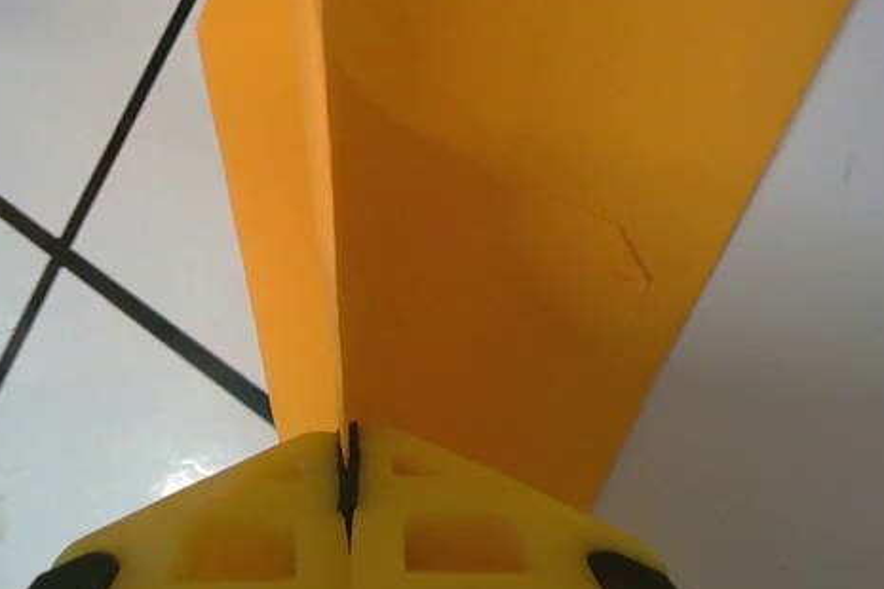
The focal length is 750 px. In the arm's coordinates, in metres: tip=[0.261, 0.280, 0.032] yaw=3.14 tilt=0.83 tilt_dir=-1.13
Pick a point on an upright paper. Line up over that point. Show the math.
Upright paper: pixel (544, 114)
Spot straight below the gripper: (408, 462)
Gap right in the image ≈ 0.025 m
Gap up in the image ≈ 0.049 m
Image right, in the arm's axes = (cos(yaw), sin(yaw)) = (cos(3.14), sin(3.14)) = (-1.000, 0.002)
Image up, in the arm's axes = (-sin(yaw), cos(yaw)) = (-0.002, -1.000)
Move = gap right · image right + gap up · image up = 0.025 · (-1.000, 0.002) + 0.049 · (-0.002, -1.000) = (-0.025, -0.049) m
New position = tip + move = (0.261, 0.280) + (-0.025, -0.049) = (0.236, 0.231) m
Distance to move = √((-0.025)² + (-0.049)²) = 0.055 m
Lined up to begin with (within 0.02 m)? 0.055 ≥ 0.02, so no
